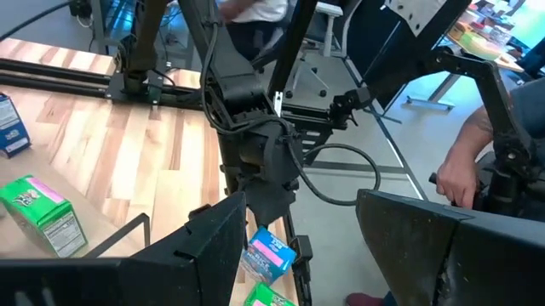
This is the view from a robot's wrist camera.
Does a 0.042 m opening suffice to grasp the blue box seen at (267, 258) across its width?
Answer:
Nope
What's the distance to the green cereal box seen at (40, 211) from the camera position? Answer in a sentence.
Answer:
The green cereal box seen at (40, 211) appears at a camera distance of 0.330 m.
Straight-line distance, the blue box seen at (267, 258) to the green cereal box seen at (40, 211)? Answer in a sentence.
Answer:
Measured point to point, the blue box seen at (267, 258) and the green cereal box seen at (40, 211) are 0.308 m apart.
